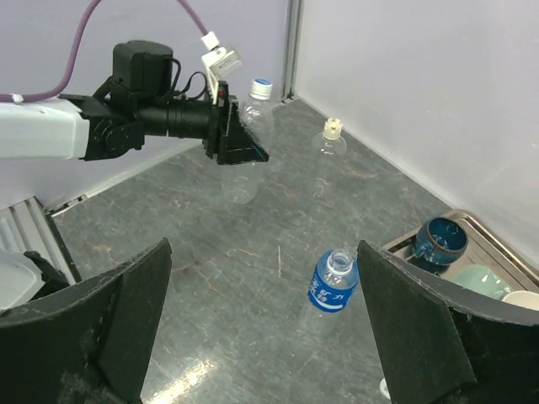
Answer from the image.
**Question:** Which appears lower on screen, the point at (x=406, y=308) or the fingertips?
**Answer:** the point at (x=406, y=308)

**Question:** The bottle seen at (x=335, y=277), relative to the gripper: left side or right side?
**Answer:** right

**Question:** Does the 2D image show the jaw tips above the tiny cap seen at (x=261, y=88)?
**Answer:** no

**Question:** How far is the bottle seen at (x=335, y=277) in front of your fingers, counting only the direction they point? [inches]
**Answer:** around 4.6 inches

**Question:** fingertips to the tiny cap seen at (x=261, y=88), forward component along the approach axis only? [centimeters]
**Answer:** around 34.3 centimeters

